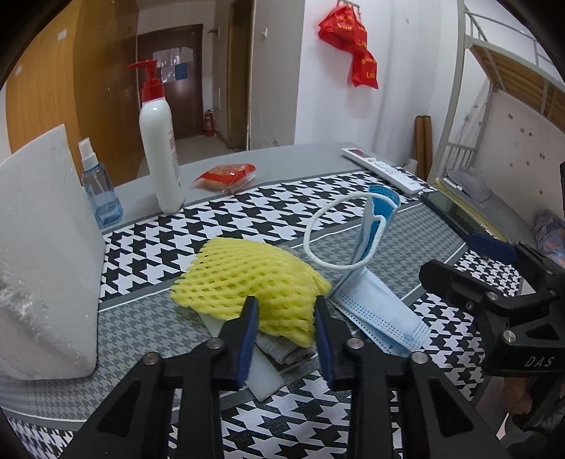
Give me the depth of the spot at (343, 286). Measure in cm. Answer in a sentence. The spot at (343, 286) lies at roughly 17.9cm from the camera.
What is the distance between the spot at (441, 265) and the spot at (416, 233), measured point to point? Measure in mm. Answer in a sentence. Taking depth into account, the spot at (441, 265) and the spot at (416, 233) are 185mm apart.
